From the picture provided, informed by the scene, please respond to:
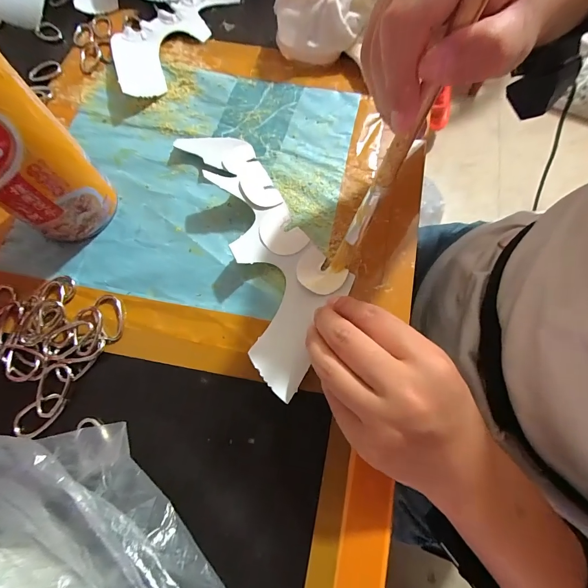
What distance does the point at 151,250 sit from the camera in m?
0.246

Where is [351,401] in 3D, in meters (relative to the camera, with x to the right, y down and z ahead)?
(0.030, 0.055, 0.166)

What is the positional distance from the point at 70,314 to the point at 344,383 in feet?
0.662

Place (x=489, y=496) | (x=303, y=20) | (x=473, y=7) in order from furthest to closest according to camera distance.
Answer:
(x=303, y=20) > (x=489, y=496) > (x=473, y=7)

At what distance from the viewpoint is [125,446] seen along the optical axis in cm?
18.2

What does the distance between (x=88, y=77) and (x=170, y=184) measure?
14.3cm

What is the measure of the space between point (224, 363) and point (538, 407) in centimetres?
21.4

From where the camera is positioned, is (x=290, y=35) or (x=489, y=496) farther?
(x=290, y=35)

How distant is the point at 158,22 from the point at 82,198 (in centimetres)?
21.6

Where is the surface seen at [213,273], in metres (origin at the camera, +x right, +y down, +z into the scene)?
(-0.059, -0.015, 0.239)

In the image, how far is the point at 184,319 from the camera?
0.762 ft

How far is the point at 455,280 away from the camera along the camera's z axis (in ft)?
1.077

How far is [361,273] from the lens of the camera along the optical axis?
0.242 m

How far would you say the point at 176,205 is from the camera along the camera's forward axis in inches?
10.10

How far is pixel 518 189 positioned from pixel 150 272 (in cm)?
142.1

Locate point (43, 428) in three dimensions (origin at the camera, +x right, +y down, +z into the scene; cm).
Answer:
(-16.0, 8.5, 20.7)

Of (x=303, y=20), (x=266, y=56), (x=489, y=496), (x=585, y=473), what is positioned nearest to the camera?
(x=489, y=496)

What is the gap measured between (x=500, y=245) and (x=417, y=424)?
252mm

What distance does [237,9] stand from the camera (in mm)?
329

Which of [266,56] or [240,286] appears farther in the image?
[266,56]

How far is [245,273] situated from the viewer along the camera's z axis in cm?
23.8

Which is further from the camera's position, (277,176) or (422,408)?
(277,176)

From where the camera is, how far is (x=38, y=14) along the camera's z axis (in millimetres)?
308
